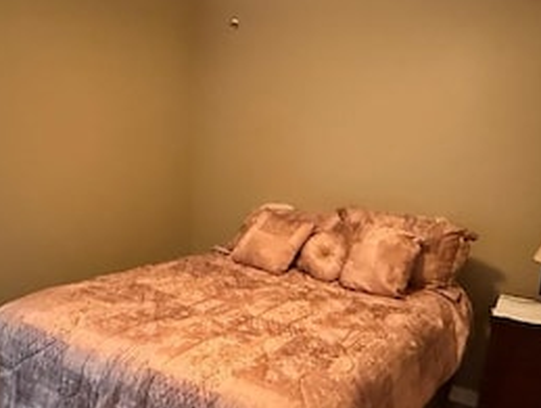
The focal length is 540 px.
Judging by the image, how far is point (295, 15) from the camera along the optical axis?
11.3ft

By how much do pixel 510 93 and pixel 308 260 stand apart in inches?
51.5

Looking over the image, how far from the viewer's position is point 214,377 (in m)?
1.52

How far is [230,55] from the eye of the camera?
369cm

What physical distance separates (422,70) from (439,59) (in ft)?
0.31

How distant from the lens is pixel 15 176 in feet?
8.99

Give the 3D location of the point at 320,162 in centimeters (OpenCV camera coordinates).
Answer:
(30, -22, 340)

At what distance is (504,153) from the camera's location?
2.88m

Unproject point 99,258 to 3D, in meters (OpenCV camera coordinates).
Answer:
(-1.05, 0.35, 3.27)

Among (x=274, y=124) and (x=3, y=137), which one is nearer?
(x=3, y=137)

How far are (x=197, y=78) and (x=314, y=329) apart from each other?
2.35m

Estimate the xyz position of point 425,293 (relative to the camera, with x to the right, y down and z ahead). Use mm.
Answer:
(733, 447, 2580)

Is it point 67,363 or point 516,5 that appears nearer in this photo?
point 67,363

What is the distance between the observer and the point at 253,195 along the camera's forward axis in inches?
145

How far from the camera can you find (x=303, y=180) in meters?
3.47

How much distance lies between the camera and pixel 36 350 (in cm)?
180

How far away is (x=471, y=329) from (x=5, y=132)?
2540 mm

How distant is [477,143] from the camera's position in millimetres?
2941

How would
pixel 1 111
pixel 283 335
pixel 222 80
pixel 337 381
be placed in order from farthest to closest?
pixel 222 80 > pixel 1 111 > pixel 283 335 > pixel 337 381

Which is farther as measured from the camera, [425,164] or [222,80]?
[222,80]

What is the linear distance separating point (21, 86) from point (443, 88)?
2.15 meters

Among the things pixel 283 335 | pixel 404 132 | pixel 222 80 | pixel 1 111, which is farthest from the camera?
pixel 222 80

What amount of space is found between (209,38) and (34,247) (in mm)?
1796
